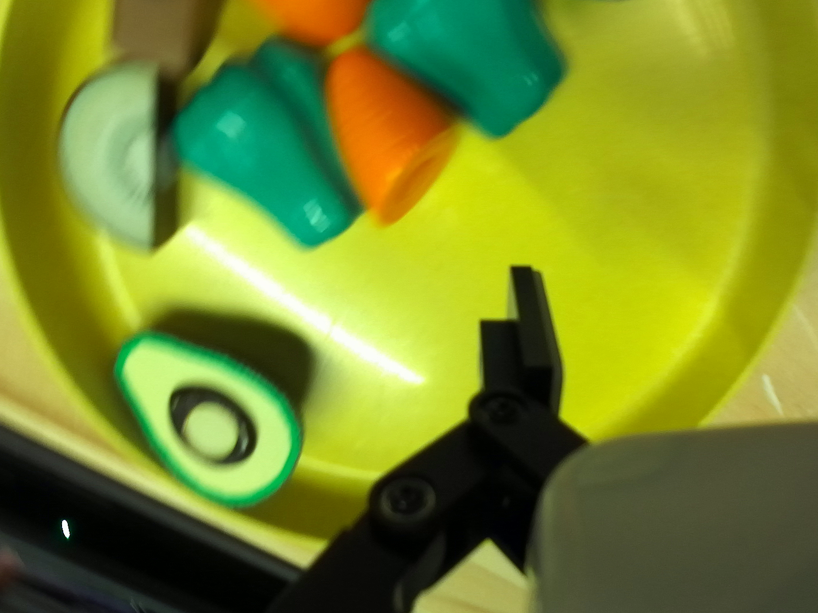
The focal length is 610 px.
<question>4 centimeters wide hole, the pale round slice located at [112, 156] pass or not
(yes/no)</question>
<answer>yes</answer>
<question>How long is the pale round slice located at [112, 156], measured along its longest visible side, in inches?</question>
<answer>approx. 1.8 inches</answer>
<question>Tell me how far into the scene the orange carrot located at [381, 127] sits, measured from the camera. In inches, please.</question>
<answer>approx. 6.5 inches</answer>
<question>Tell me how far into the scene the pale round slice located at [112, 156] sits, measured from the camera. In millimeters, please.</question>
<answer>approx. 168 millimeters</answer>
